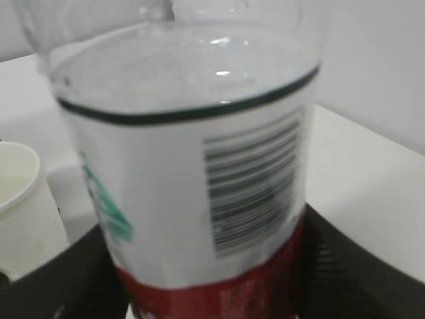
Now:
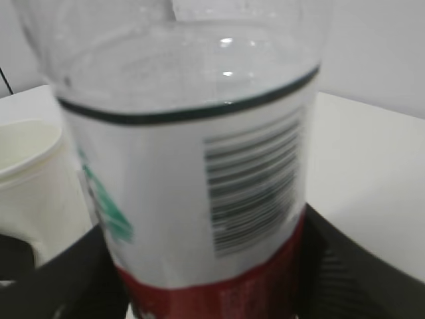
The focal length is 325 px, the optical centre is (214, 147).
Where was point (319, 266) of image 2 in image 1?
on the gripper
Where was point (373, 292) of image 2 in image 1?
on the gripper
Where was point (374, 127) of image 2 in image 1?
[355, 148]
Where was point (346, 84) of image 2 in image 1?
[335, 96]
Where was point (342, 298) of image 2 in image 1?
on the gripper
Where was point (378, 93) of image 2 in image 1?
[364, 110]
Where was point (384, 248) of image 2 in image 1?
hidden
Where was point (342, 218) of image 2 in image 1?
hidden
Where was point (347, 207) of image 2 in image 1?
hidden
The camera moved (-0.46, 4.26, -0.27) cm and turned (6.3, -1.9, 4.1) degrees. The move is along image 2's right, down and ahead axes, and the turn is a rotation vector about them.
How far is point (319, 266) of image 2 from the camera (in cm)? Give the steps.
Match in image 1: it moves with the camera, so can't triangulate
Depth: about 8.1 cm
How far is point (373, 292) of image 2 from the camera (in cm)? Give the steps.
Match in image 1: it moves with the camera, so can't triangulate
Depth: about 6.3 cm
